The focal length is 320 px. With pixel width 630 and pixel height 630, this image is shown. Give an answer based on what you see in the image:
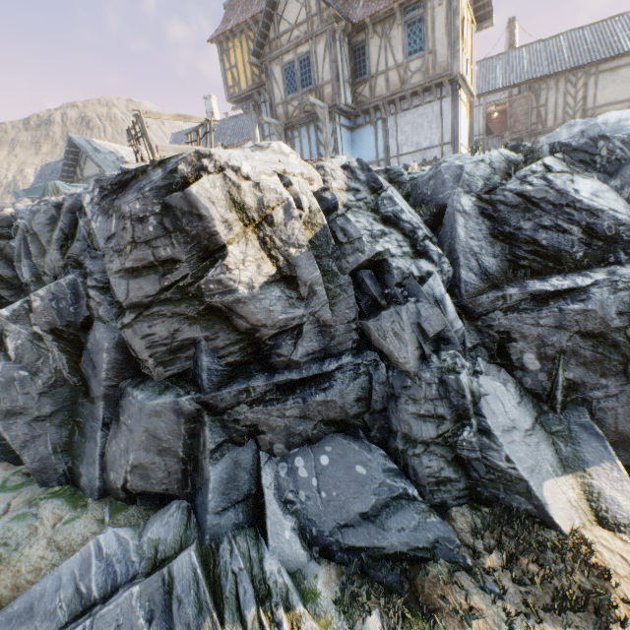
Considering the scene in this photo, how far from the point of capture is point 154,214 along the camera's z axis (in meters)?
5.91

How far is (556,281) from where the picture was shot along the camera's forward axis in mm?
7391

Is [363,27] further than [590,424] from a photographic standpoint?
Yes

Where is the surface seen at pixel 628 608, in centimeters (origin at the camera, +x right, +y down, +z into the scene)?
(481, 451, 483)

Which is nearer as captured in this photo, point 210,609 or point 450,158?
point 210,609

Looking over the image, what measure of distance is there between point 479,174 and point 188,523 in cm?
1075

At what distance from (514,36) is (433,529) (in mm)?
32730

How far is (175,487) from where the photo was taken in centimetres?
674

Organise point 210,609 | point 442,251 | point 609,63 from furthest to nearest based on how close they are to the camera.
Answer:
point 609,63 > point 442,251 > point 210,609

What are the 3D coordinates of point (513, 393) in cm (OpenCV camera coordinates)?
(444, 175, 705)

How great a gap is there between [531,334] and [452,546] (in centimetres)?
470

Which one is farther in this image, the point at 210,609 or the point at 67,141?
the point at 67,141

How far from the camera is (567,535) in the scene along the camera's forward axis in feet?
18.6

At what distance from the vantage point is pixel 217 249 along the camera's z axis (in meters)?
5.96

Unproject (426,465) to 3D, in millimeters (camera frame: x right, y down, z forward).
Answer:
(2192, 2945, 6180)

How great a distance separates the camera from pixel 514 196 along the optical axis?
8.01 metres

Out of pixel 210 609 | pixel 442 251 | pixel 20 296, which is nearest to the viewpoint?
pixel 210 609

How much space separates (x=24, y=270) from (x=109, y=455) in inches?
196

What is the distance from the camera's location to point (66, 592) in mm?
5281

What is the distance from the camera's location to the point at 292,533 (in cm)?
599

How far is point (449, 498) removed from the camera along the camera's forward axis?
6.24m

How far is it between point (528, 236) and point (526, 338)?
2.69 meters

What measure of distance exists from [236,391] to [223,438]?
1.09 metres
